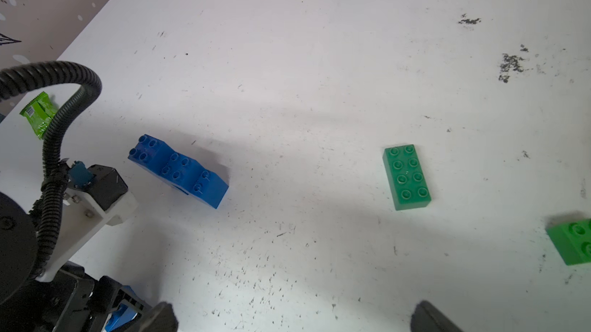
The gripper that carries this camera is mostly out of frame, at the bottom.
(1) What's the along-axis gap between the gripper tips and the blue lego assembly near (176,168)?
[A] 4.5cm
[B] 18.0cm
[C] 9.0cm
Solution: [B]
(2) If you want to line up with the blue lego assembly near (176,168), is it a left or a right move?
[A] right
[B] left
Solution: [B]
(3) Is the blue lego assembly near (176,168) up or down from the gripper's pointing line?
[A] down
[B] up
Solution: [A]
